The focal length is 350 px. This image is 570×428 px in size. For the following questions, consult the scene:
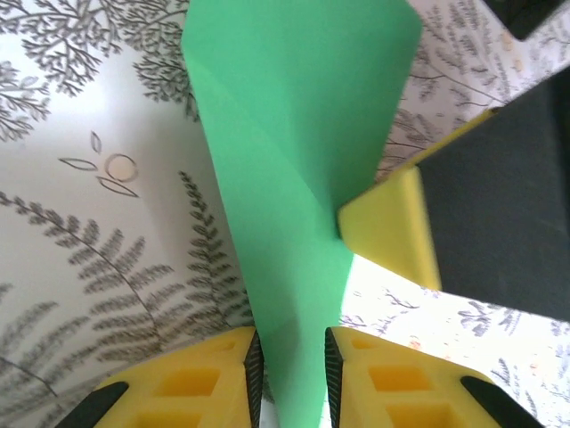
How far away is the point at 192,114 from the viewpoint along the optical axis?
10.1 centimetres

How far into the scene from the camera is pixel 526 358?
213 mm

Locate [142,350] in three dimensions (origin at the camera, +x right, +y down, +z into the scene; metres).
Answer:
(-0.039, 0.036, 0.092)

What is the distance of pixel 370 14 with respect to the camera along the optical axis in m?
0.143

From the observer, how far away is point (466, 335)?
176mm

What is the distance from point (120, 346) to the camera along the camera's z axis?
8.9 cm

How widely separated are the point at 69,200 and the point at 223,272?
0.045 meters

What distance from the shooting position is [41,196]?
0.266 feet

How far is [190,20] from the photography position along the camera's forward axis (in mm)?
100

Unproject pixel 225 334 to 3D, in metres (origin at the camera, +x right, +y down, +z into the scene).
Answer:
(-0.015, 0.030, 0.085)

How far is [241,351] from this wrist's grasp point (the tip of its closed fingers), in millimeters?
20

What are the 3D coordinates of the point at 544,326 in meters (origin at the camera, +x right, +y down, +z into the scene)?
(0.170, 0.074, 0.227)

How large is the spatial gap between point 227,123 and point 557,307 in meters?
0.100

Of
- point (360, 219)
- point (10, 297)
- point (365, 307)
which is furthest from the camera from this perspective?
point (365, 307)

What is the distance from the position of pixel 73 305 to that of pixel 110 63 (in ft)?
0.203

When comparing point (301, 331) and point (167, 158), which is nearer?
point (167, 158)

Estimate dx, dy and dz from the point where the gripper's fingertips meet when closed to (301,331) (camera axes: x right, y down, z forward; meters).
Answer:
(0.003, 0.005, 0.024)

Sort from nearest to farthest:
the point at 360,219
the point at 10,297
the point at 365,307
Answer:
the point at 10,297
the point at 360,219
the point at 365,307

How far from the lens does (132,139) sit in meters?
0.092

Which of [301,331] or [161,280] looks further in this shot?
[301,331]

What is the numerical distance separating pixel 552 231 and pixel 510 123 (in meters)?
0.027

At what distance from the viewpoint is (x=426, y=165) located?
0.291 ft

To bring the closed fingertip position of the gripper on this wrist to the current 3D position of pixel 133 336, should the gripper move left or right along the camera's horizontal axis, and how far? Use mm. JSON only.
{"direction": "left", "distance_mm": 43}

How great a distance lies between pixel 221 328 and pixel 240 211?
0.036 m

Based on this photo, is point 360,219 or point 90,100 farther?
point 360,219

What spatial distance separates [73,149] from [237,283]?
58 millimetres

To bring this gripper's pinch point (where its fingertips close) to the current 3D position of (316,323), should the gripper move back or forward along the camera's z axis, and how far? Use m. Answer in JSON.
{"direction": "forward", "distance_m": 0.028}
